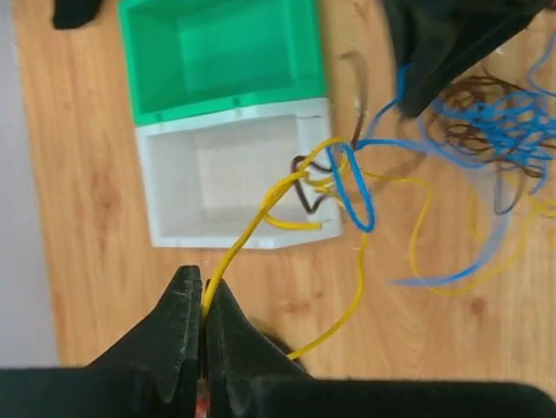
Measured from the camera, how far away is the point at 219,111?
0.456 m

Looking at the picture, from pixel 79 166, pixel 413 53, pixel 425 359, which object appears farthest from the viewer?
pixel 79 166

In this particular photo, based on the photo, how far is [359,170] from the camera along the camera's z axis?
1.576 ft

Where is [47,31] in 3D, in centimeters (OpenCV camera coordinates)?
(-30.4, -23.5, 66.5)

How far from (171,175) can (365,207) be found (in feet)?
0.642

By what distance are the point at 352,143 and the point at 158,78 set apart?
0.203 meters

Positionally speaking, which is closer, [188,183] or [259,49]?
[259,49]

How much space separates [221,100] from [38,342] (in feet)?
1.698

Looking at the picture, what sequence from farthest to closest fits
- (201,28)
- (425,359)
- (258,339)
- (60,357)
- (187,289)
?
(60,357) → (201,28) → (425,359) → (187,289) → (258,339)

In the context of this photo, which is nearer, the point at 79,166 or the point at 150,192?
the point at 150,192

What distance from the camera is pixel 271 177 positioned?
1.745 ft

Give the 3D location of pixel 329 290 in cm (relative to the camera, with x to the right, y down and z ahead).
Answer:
(4.8, 7.9, 52.4)

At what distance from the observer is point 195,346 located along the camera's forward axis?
0.090 meters

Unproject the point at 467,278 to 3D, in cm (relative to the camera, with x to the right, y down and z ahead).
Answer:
(15.3, 5.7, 45.8)

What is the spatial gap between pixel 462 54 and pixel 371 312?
0.287 m

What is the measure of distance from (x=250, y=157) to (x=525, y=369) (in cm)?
30.1

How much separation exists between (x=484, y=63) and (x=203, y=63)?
26.7 centimetres

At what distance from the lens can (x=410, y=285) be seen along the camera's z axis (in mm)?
483

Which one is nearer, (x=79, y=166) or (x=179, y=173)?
(x=179, y=173)

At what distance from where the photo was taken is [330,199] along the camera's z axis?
47.2 cm

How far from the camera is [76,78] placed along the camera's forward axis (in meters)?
0.650

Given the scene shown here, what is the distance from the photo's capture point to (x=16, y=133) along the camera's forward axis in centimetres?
70.8

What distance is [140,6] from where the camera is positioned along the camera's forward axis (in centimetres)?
48.9
